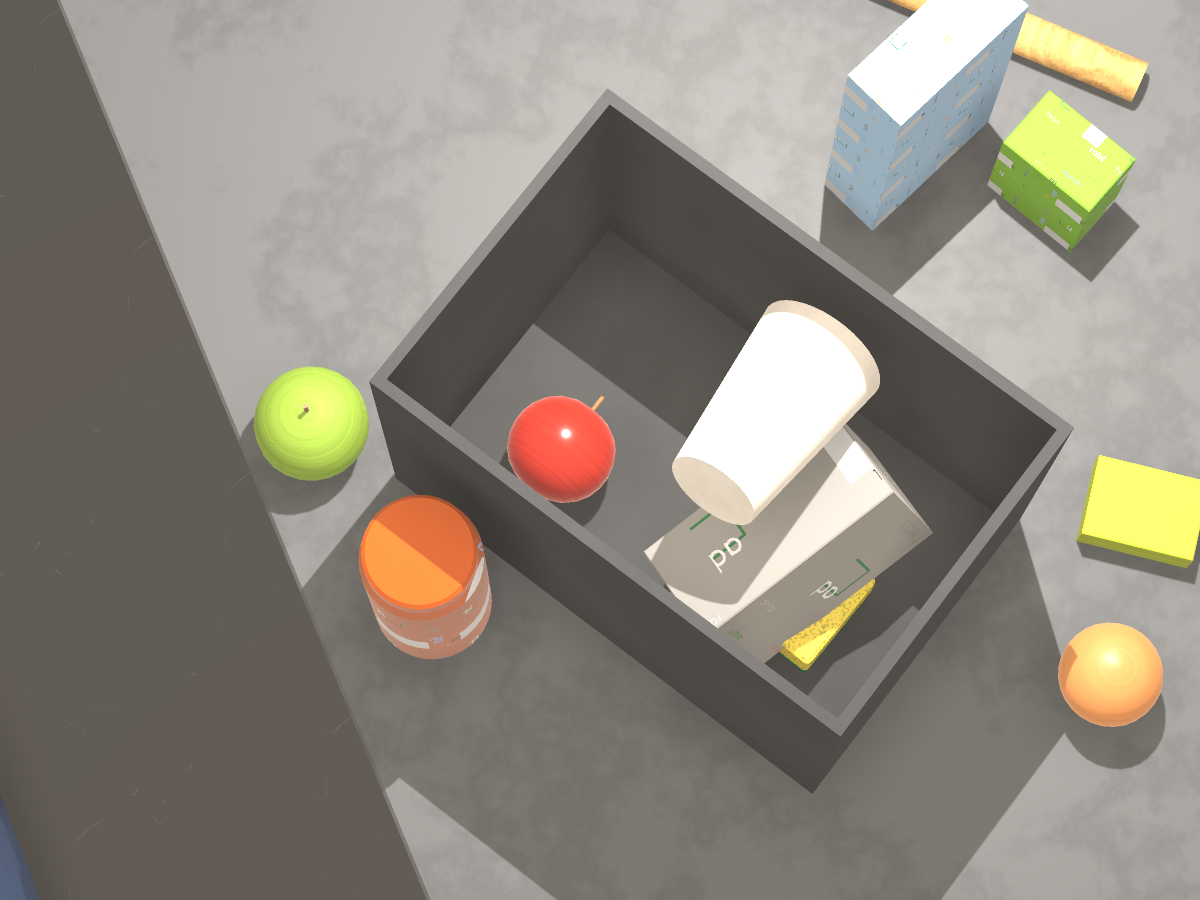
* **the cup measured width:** 0.06 metres.
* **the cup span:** 0.12 metres.
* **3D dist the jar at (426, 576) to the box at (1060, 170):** 0.44 metres.
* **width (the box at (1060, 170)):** 0.07 metres.
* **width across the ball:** 0.06 metres.
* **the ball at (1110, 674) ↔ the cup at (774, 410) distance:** 0.25 metres.
